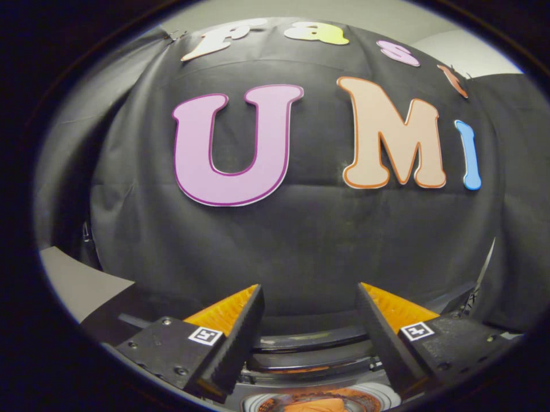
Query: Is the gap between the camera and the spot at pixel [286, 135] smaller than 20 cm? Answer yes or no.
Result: No.
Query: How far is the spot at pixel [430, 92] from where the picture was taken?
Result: The spot at pixel [430, 92] sits about 35 cm away.
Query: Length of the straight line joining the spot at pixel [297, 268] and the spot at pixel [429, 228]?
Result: Around 40 cm.
